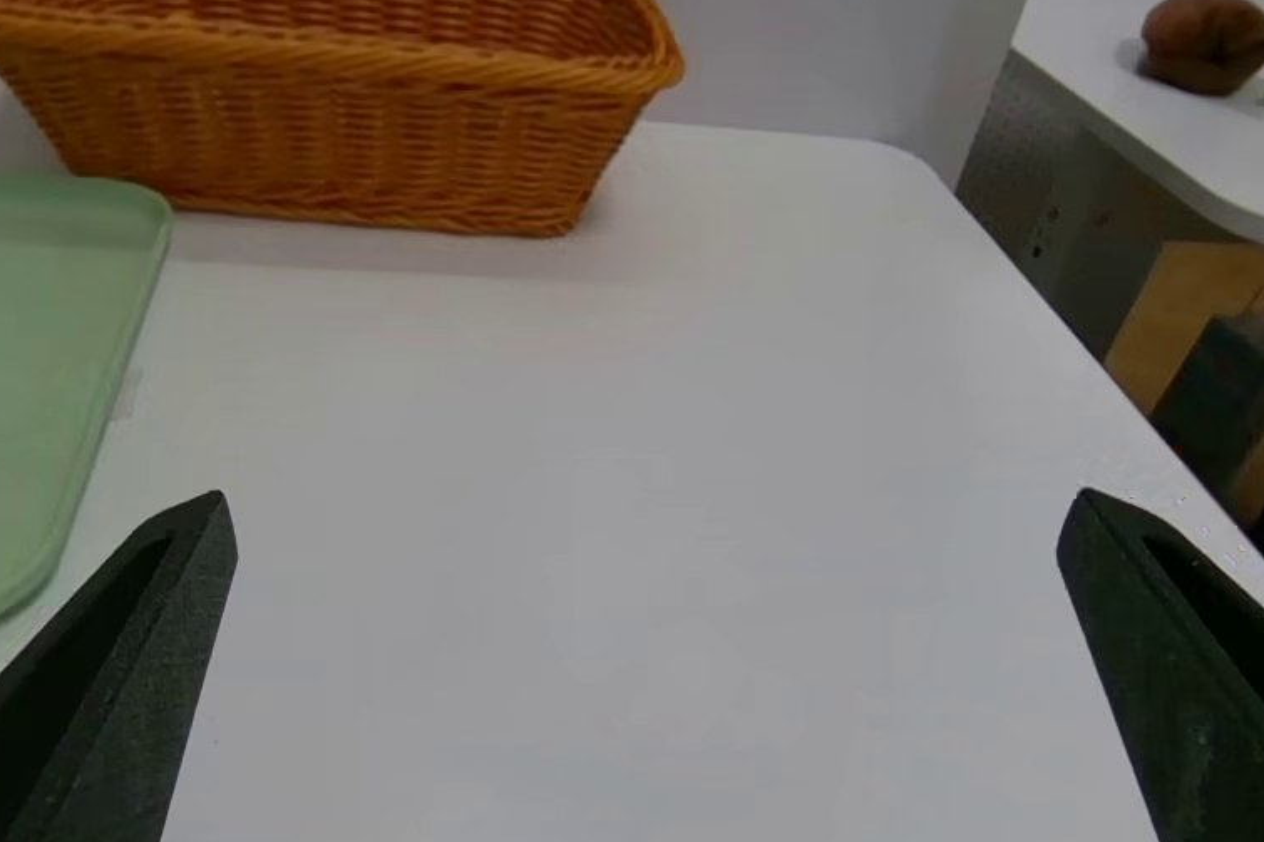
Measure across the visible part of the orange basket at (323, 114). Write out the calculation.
True size ≈ 25.3 cm
Edge pixels: (20, 100), (652, 100)
Size in pixels = 652 − 20 = 632 px
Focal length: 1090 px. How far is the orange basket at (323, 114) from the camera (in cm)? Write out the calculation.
Distance = focal length × true size ÷ size in pixels = 1090 × 25.3 ÷ 632 = 43.6 cm
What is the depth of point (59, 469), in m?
0.337
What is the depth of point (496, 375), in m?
0.408
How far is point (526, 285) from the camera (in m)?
0.463
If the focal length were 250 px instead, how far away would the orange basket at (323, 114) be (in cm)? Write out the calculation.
Distance = focal length × true size ÷ size in pixels = 250 × 25.3 ÷ 632 = 10.0 cm
